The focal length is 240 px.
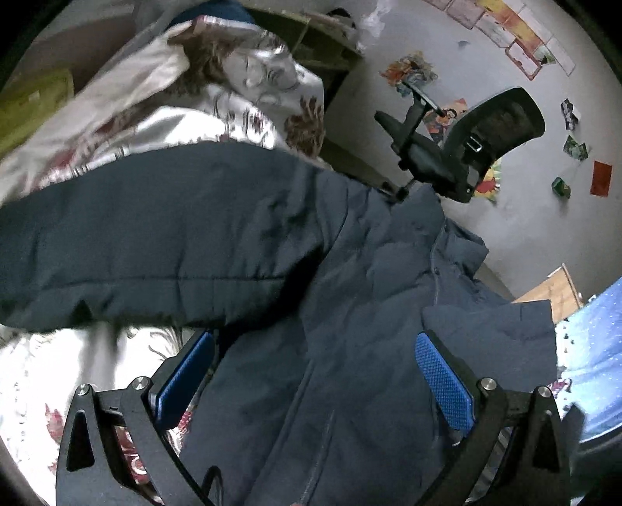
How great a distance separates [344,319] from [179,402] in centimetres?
22.1

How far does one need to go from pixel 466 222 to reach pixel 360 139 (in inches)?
43.88

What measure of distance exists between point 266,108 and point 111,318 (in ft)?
1.106

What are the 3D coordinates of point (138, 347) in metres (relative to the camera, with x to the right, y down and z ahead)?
(-0.137, 0.067, 0.141)

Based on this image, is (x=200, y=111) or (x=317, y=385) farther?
(x=200, y=111)

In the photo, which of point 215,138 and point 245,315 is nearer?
point 245,315

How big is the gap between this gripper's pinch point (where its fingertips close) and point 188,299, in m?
0.097

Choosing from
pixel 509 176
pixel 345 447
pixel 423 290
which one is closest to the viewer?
pixel 345 447

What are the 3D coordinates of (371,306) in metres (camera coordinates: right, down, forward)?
(0.075, 0.057, 0.294)

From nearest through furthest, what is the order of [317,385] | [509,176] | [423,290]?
[317,385], [423,290], [509,176]

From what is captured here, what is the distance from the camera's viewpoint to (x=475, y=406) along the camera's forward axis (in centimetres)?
5.2

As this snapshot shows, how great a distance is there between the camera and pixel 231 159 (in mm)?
233

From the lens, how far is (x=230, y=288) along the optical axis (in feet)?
0.604

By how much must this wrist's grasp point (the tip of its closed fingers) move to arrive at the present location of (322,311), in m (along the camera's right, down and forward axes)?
(0.012, 0.021, 0.134)

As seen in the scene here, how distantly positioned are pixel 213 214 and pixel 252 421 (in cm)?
17.8

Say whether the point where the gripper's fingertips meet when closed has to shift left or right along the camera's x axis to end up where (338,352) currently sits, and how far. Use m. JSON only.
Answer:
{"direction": "right", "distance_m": 0.028}

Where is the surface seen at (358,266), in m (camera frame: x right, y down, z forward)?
(0.061, 0.006, 0.310)

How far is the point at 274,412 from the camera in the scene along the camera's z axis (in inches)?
6.61

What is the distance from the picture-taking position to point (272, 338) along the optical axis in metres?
0.213

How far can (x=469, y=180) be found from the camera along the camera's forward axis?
77.7cm

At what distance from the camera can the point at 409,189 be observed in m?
1.090

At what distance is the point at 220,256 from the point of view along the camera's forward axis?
7.36 inches

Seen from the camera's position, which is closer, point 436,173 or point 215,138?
point 215,138

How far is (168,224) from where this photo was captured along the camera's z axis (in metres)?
0.170

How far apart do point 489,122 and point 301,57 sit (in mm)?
680

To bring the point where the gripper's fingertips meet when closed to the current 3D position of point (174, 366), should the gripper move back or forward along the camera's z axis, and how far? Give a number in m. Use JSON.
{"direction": "back", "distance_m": 0.056}

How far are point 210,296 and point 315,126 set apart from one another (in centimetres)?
39.2
